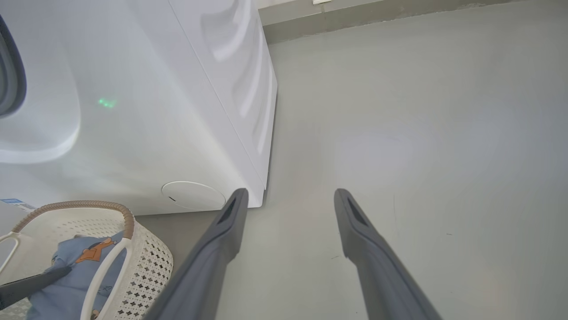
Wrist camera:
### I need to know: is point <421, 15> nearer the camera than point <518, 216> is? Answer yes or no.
no

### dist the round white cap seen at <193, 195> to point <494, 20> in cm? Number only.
94.2

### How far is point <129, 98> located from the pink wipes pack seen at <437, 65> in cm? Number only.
not found

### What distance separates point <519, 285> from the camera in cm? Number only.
25.0

